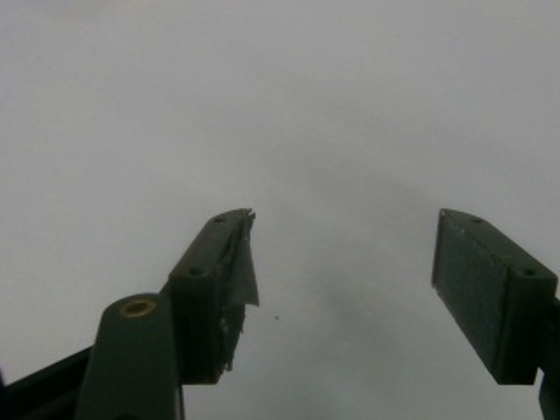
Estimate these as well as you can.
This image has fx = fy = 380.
Point (398,277) is at a depth of 15 cm.
Point (137,63) has a depth from the camera of 18 cm.
Point (21,154) is at a depth of 17 cm.
A string stretched from point (21,154) to point (266,298) would measure 12 cm.
Between point (266,298) and point (466,280), the object deeper in the scene is point (266,298).
The distance from the camera to point (426,314) comes out to 15 cm.
Point (251,359) is at a depth of 14 cm.
